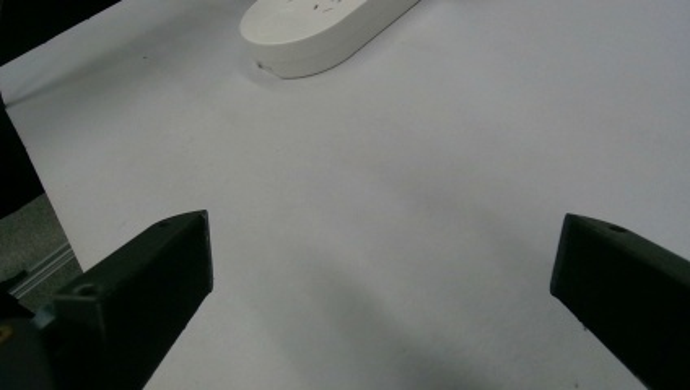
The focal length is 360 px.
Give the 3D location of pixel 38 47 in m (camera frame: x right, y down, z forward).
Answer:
(-0.412, -0.198, 0.473)

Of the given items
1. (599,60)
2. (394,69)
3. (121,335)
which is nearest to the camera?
(121,335)

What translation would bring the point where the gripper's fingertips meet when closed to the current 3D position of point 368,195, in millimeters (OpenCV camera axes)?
(4, -6, 76)

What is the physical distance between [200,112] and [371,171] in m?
0.158

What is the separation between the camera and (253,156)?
9.04 inches

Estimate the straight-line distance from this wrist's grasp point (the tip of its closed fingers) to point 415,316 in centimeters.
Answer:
6.0

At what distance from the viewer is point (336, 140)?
218 millimetres

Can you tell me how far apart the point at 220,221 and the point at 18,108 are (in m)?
0.337

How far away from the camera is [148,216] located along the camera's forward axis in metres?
0.222

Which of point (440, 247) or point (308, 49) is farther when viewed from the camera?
point (308, 49)

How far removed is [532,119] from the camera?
188 mm

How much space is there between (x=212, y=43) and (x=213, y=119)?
121 millimetres

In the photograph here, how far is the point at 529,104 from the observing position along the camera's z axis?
0.636 ft

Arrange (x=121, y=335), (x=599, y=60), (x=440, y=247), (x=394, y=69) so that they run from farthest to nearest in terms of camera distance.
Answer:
(x=394, y=69), (x=599, y=60), (x=440, y=247), (x=121, y=335)

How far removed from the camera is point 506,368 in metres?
0.128

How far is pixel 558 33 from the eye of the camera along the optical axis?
22.0 cm

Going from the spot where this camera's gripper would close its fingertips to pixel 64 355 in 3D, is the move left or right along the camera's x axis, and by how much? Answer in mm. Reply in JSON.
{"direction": "left", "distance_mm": 52}

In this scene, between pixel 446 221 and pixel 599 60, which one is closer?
pixel 446 221

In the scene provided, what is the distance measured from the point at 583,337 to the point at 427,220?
0.075 m

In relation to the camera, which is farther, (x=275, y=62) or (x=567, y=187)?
(x=275, y=62)

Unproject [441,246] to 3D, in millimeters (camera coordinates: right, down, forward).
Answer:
(44, 24, 161)

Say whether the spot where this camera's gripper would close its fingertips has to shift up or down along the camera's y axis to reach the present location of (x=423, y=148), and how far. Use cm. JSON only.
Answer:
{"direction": "up", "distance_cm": 3.2}

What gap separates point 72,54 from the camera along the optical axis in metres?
0.425

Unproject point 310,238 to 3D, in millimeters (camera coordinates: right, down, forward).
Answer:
(-18, 22, 182)

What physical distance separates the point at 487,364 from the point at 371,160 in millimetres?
115

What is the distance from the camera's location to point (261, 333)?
0.524ft

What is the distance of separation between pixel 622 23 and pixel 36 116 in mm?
492
